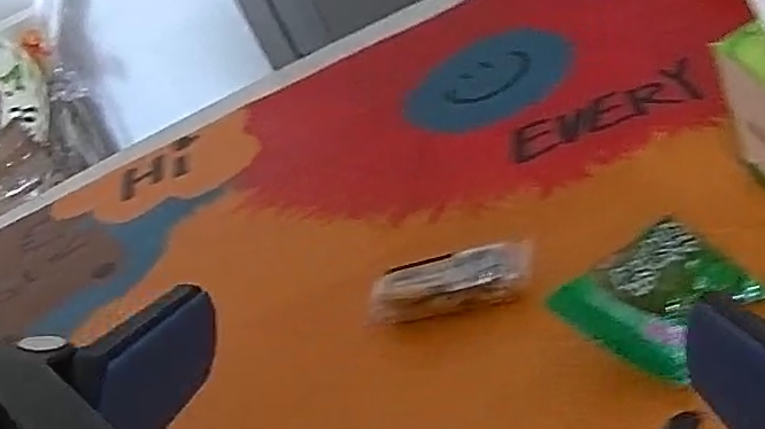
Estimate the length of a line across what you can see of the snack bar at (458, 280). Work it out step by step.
Physical span ≈ 6.2 cm
Endpoints: (370, 300), (530, 264)
Span in pixels = √((530 − 370)² + (300 − 264)²) = 164 px
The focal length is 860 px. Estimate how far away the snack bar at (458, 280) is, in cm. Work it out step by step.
Depth = focal length × physical span ÷ span in pixels = 860 × 6.2 ÷ 164 = 32.5 cm
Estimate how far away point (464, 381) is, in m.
0.289
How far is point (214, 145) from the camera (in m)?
0.517
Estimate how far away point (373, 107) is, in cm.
48.1
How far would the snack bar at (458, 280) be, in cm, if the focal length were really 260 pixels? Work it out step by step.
Depth = focal length × physical span ÷ span in pixels = 260 × 6.2 ÷ 164 = 9.8 cm
